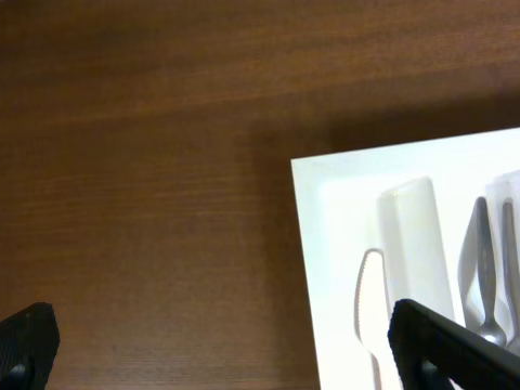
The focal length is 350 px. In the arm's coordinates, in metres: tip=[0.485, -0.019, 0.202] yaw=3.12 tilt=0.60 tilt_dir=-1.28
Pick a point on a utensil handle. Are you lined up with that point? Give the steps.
Utensil handle: pixel (510, 256)
Spot straight below the gripper: (275, 261)
Offset right in the image ≈ 0.179 m
Offset up in the image ≈ 0.009 m
Image right, in the arm's axes = (cos(yaw), sin(yaw)) = (cos(3.12), sin(3.12)) = (-1.000, 0.022)
Image up, in the arm's axes = (-sin(yaw), cos(yaw)) = (-0.022, -1.000)
Move = offset right * image right + offset up * image up = 0.179 * (-1.000, 0.022) + 0.009 * (-0.022, -1.000) = (-0.179, -0.005) m
Goal = tip + move = (0.485, -0.019) + (-0.179, -0.005) = (0.306, -0.024) m
Distance to move = sqrt((-0.179)^2 + (-0.005)^2) = 0.179 m
Lined up (within 0.02 m)? 0.179 >= 0.02, so no
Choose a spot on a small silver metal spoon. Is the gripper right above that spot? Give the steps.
Small silver metal spoon: pixel (512, 287)
Spot straight below the gripper: (275, 261)
Offset right in the image ≈ 0.179 m
Offset up in the image ≈ -0.015 m
Image right, in the arm's axes = (cos(yaw), sin(yaw)) = (cos(3.12), sin(3.12)) = (-1.000, 0.022)
Image up, in the arm's axes = (-sin(yaw), cos(yaw)) = (-0.022, -1.000)
Move = offset right * image right + offset up * image up = 0.179 * (-1.000, 0.022) + (-0.015) * (-0.022, -1.000) = (-0.179, 0.019) m
Goal = tip + move = (0.485, -0.019) + (-0.179, 0.019) = (0.306, 0.000) m
Distance to move = sqrt((-0.179)^2 + 0.019^2) = 0.180 m
Lined up (within 0.02 m)? 0.180 >= 0.02, so no
